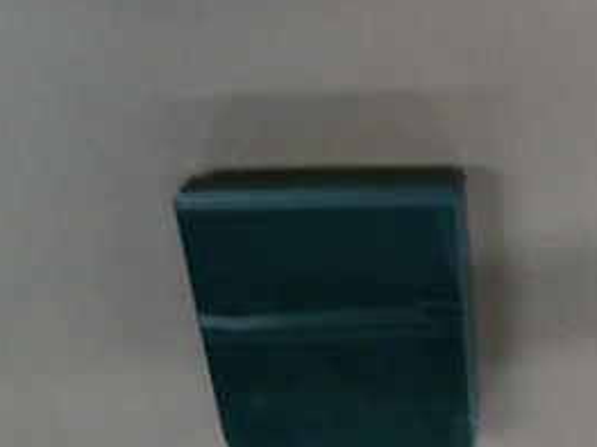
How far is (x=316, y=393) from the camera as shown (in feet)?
0.77

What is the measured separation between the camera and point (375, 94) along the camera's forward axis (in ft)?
0.70

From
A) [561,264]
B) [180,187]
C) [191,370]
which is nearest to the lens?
[561,264]

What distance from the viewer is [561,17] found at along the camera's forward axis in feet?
0.63

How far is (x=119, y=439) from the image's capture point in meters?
0.28

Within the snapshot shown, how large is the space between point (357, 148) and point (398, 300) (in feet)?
0.13

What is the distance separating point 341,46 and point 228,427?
107 millimetres

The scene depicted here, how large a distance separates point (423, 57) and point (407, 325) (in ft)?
0.22

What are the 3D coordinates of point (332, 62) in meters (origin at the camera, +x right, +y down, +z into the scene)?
(0.008, -0.039, 0.212)

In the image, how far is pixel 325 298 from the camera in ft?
0.72

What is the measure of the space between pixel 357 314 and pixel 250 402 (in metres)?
0.04

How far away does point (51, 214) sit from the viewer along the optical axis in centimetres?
25.3

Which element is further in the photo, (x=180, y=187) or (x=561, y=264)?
(x=180, y=187)

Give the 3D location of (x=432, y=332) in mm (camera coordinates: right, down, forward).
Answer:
(33, 27, 217)

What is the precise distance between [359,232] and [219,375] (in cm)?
5.8

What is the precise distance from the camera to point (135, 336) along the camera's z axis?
0.26 meters

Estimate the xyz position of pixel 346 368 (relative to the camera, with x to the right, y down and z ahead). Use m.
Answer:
(0.013, 0.037, 0.229)

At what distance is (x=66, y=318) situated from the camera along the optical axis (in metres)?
0.27

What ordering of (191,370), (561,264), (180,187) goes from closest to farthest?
1. (561,264)
2. (180,187)
3. (191,370)

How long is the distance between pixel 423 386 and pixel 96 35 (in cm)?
11.9

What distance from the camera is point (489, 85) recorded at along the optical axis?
203mm

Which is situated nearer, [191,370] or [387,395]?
[387,395]

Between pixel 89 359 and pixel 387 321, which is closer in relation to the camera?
pixel 387 321
